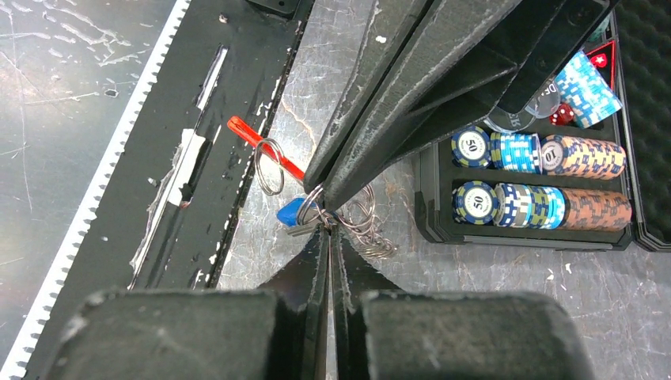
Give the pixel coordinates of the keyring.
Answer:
[365,226]

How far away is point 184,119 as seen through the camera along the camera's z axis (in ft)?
1.078

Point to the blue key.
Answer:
(290,212)

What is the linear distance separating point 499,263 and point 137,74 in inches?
16.19

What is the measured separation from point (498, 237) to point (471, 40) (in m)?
0.258

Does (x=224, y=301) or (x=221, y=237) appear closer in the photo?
(x=224, y=301)

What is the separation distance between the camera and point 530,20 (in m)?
0.104

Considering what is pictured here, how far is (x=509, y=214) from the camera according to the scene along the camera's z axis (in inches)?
11.62

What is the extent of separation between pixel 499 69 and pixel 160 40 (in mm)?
341

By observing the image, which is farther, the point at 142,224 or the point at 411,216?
the point at 411,216

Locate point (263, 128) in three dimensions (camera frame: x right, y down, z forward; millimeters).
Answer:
(-71, -63, 343)

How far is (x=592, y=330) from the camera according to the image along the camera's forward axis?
359 mm

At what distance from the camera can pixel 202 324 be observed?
32 millimetres

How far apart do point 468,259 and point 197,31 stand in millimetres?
363

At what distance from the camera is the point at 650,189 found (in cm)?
34.2

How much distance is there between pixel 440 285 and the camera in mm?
342

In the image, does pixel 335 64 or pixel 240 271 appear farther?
pixel 335 64

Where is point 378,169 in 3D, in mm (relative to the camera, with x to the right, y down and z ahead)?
(16, -7, 120)

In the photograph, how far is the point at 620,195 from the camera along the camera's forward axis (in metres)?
0.319
